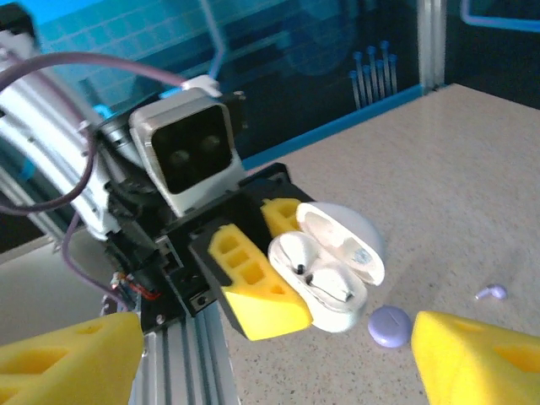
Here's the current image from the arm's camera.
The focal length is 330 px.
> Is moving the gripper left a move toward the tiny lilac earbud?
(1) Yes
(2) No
2
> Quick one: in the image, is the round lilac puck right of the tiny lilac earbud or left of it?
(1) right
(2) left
2
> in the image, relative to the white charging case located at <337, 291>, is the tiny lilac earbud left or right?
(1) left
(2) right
2
